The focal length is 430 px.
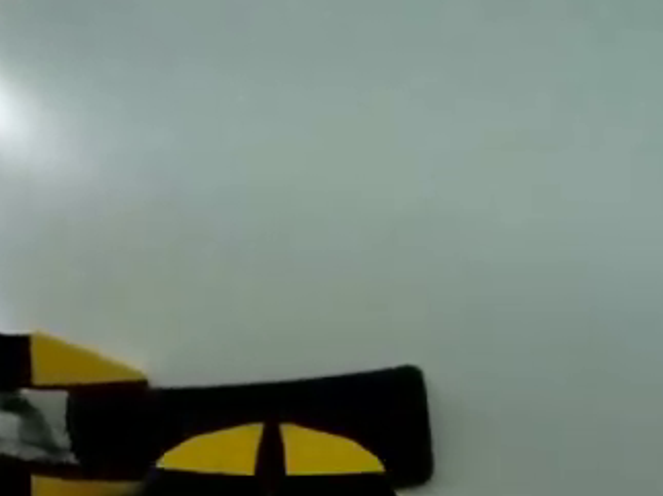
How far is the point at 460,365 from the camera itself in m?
0.13

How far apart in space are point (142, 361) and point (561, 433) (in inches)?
6.49

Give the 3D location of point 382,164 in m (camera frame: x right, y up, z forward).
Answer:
(0.020, 0.031, 0.160)

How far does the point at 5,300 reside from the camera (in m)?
0.22

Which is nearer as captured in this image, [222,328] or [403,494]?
[403,494]

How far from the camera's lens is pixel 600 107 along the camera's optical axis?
0.13 m

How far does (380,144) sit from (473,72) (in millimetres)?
48

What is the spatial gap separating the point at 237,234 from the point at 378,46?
103mm

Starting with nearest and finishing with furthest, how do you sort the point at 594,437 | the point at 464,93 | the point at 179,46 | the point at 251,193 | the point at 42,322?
the point at 594,437
the point at 464,93
the point at 251,193
the point at 42,322
the point at 179,46

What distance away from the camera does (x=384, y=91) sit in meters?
0.17

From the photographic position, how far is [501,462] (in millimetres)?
117

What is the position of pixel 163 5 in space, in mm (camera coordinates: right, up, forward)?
(-113, 170, 251)

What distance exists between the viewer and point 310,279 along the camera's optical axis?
15.8 cm

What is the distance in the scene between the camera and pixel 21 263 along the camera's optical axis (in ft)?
0.74

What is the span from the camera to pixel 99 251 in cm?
20.2

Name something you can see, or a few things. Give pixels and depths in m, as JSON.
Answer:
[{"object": "remote control", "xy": [386, 417], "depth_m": 0.114}]

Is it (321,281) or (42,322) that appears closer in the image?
(321,281)

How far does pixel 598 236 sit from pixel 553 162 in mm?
30
